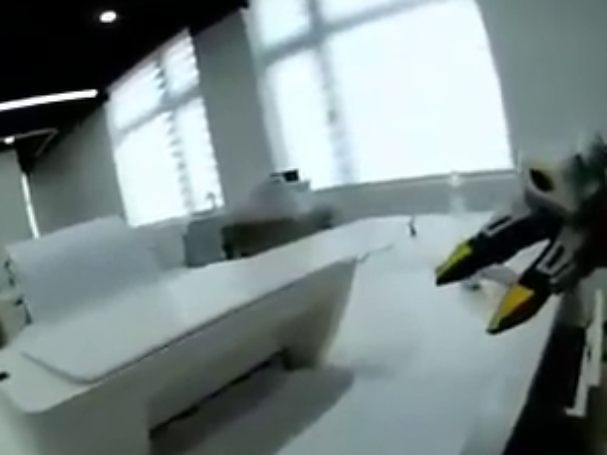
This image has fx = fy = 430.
Q: how much further is the surface at (256, 55) than the surface at (561, 131) from the cam
A: 1.13 meters.
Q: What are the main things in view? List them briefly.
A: Windows, white tables, gripper fingers, ceiling lights
Q: What's the depth of the spot at pixel (181, 340) in this frame?
A: 0.32 meters.
Q: Tell me the distance between the camera and the surface at (197, 210).
A: 3.88 meters.
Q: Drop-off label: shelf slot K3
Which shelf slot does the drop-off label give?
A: Slot K3
Q: depth of the surface at (467, 261)
A: 0.34 meters.
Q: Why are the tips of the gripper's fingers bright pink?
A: The fingertips aren't pink; they are yellow and black.
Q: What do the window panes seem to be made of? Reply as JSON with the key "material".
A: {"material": "glass"}
